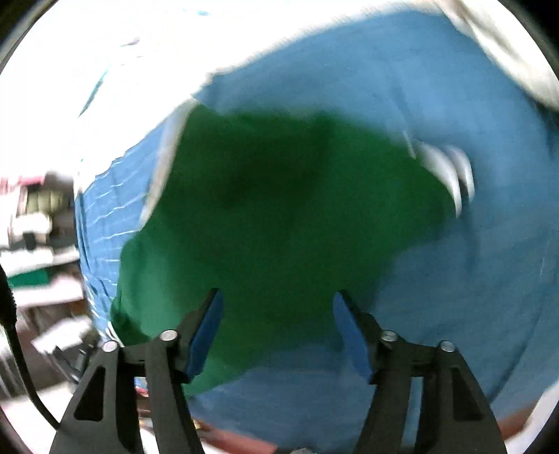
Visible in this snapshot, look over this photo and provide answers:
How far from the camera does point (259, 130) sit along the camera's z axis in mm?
216

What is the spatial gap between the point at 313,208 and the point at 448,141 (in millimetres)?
151

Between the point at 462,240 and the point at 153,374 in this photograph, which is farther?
the point at 462,240

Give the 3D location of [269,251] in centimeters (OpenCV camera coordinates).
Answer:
(-1.0, 1.5, 21.3)

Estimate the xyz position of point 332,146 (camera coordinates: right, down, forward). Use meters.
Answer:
(0.050, -0.086, 0.188)

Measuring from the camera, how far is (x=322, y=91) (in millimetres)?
187

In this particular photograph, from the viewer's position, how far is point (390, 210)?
0.554ft

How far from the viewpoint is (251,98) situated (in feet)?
0.730

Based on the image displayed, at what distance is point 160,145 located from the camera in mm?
301

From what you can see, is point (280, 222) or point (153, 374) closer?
point (153, 374)

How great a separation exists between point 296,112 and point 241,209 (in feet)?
0.392

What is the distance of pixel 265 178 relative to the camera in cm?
21.4

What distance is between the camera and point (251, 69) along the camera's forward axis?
218 mm

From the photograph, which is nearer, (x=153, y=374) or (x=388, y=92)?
(x=153, y=374)

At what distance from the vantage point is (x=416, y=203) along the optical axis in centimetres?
15.8

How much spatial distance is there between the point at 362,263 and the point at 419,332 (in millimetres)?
90

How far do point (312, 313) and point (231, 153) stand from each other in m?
0.188
